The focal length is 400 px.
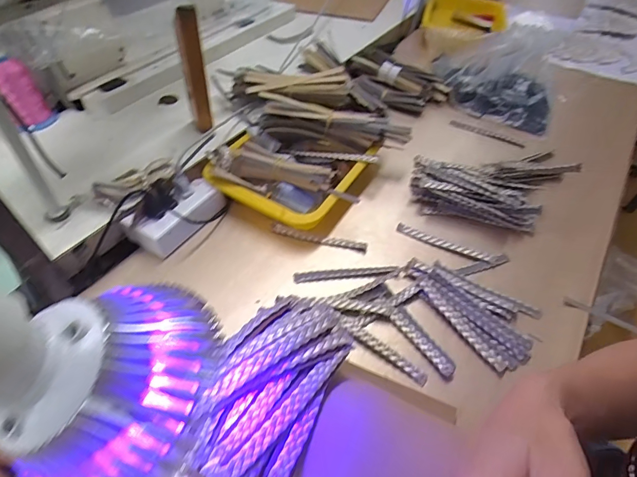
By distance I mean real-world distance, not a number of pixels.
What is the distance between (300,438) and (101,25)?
71.9 centimetres

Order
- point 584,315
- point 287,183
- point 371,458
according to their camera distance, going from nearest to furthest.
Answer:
point 371,458 < point 584,315 < point 287,183

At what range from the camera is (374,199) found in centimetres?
60.1

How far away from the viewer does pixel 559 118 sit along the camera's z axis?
30.84 inches

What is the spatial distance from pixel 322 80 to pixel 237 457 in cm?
61.4

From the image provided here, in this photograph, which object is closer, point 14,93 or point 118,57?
point 14,93

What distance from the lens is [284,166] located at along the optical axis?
1.883 feet

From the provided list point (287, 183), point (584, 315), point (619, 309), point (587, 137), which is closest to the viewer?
point (584, 315)

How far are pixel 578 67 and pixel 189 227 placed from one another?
3.156 feet

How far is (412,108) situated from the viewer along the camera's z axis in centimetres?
76.5

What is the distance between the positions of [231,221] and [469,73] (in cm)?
57.4

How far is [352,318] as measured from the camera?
1.532 feet

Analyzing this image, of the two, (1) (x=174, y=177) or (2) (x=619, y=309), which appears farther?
(2) (x=619, y=309)

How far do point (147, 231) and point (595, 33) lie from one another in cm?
118.0

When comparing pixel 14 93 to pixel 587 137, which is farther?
pixel 587 137

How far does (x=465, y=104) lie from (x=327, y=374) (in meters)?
0.673

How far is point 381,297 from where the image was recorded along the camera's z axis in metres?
0.478

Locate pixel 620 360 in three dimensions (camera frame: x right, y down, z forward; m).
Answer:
(0.231, 0.093, 0.303)

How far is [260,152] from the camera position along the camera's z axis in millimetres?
587

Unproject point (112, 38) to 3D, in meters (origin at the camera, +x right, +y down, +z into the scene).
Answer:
(-0.353, -0.343, 0.678)

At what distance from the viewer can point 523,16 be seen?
3.780 ft

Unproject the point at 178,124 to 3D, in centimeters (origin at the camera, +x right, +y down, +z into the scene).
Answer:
(-23.5, -19.2, 66.6)

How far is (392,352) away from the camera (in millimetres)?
437
